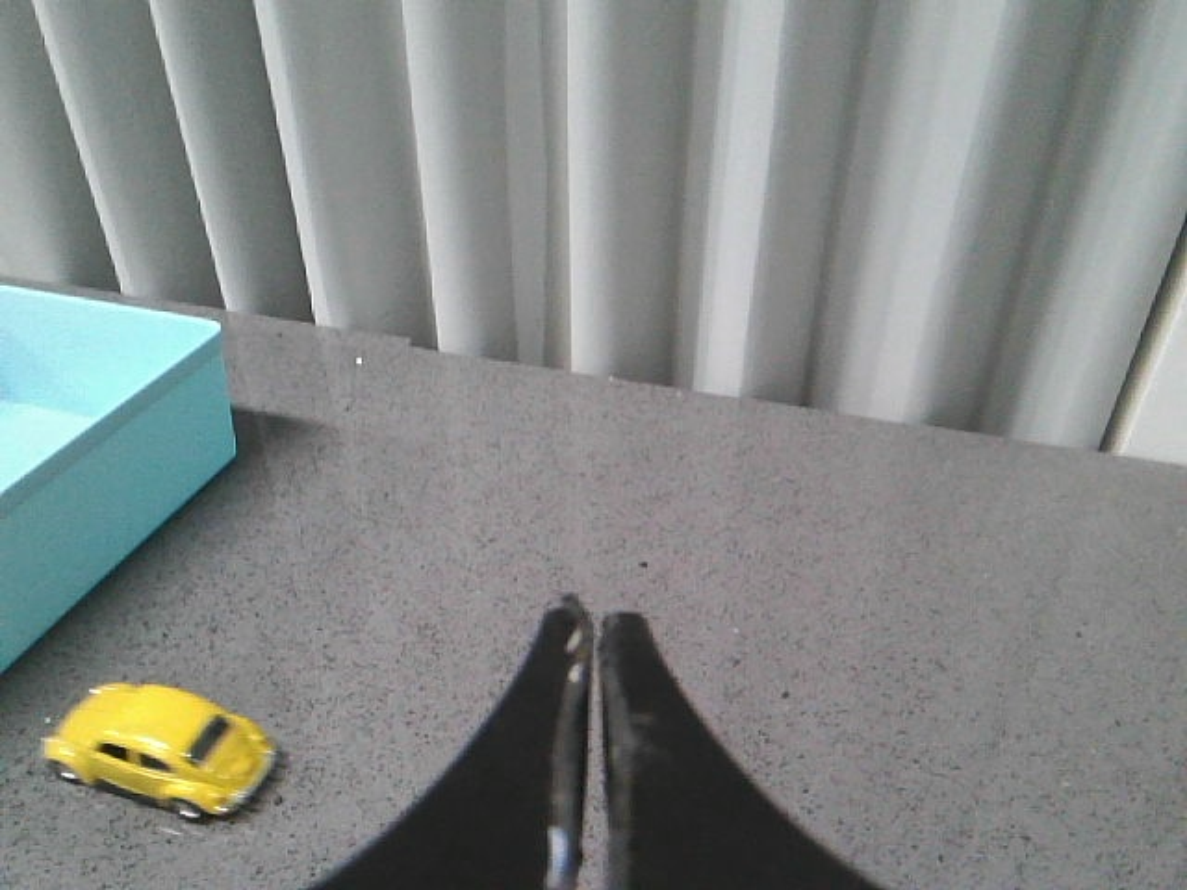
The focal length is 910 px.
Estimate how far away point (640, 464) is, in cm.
64.8
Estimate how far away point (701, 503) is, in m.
0.61
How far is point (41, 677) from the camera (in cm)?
49.4
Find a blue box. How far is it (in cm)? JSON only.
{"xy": [117, 431], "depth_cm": 53.2}
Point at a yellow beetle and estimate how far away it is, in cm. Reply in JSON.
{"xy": [158, 742], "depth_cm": 41.7}
